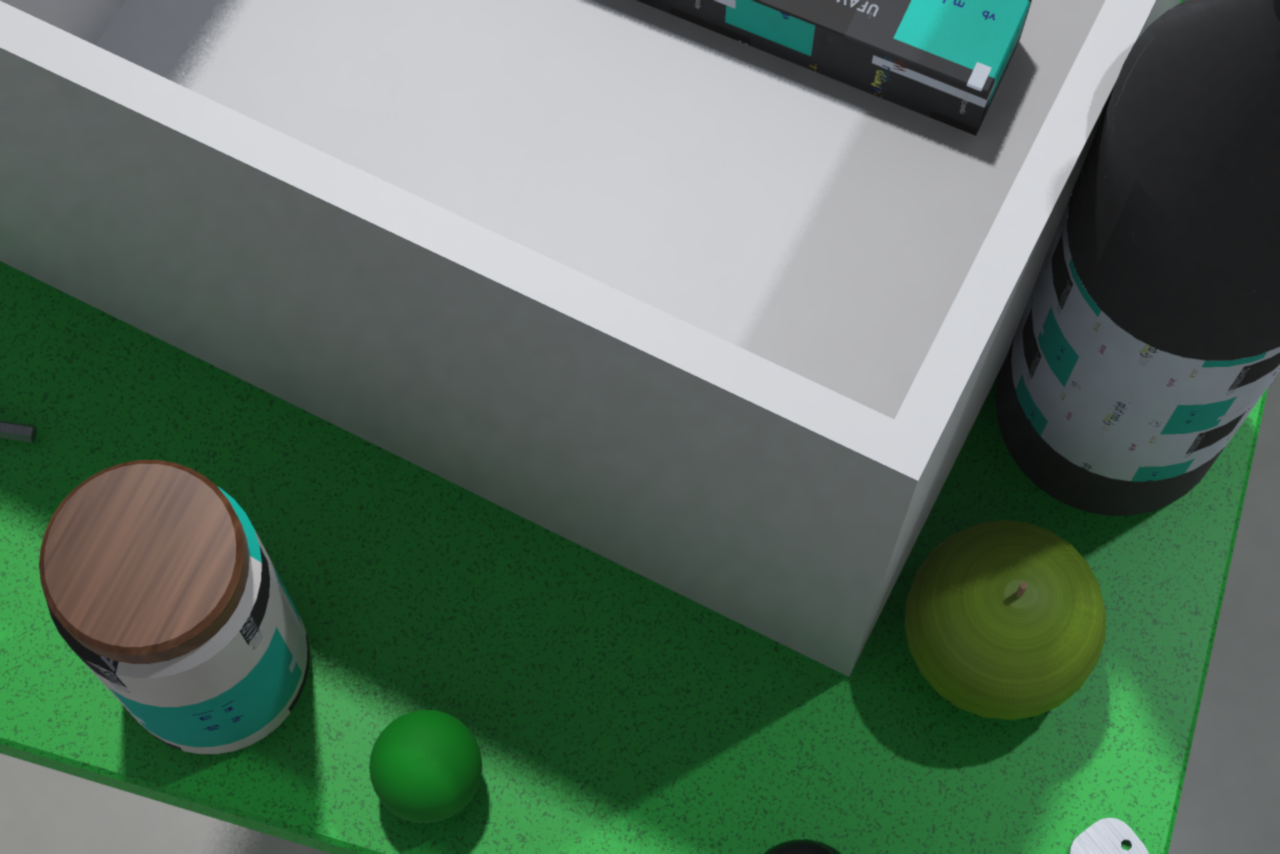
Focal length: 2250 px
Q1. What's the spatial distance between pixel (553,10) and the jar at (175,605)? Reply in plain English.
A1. In the real scene, pixel (553,10) and the jar at (175,605) are separated by 33.9 centimetres, point to point.

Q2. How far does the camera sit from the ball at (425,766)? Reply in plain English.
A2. The scene depth at the ball at (425,766) is 77.7 centimetres.

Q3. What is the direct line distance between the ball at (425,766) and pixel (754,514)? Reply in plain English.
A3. Measured point to point, the ball at (425,766) and pixel (754,514) are 15.5 centimetres apart.

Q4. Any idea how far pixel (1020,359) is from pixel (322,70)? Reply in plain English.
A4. As the crow flies, pixel (1020,359) to pixel (322,70) is 31.0 centimetres.

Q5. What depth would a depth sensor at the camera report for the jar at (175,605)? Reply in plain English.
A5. The z-distance from the camera to the jar at (175,605) is 69.6 centimetres.

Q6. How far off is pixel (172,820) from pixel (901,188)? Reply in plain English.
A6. Straight-line distance, pixel (901,188) to pixel (172,820): 84.1 centimetres.

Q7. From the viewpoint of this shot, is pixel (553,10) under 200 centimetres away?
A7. Yes.

